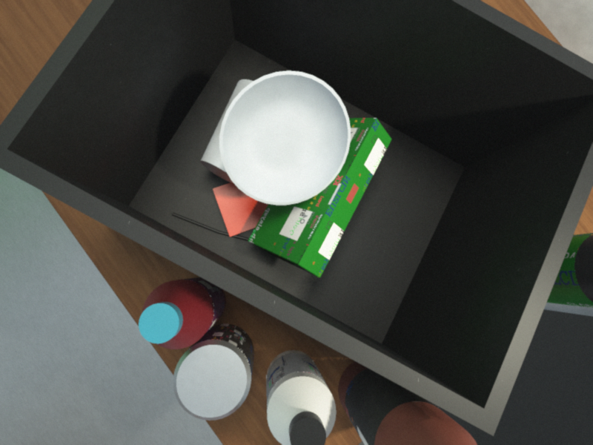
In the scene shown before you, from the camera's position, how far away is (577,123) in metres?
0.310

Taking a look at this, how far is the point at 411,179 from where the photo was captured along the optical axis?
1.616 ft

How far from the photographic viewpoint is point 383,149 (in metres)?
0.410

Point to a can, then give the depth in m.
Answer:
[215, 373], 0.335 m

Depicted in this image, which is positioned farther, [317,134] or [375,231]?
[375,231]

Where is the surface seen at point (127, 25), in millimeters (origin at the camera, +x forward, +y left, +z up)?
(286, 137, 160)

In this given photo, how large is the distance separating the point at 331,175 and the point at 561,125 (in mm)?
222

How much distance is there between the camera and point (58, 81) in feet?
0.819

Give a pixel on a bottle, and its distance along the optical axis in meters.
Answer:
[182, 311], 0.292 meters

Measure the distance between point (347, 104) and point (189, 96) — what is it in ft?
0.707

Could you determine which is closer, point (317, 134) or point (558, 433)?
point (317, 134)

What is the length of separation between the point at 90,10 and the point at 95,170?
0.145 metres

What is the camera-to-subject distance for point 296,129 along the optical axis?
14.71 inches

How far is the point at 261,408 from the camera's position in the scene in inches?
17.24

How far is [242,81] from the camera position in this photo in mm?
423

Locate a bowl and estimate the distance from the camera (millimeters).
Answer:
[285, 138], 375 millimeters

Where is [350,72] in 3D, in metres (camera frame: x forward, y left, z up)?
(0.435, -0.067, 0.186)

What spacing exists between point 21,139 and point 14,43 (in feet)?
1.126

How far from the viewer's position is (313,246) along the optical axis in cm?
36.9

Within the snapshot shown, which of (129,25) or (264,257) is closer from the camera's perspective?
(129,25)
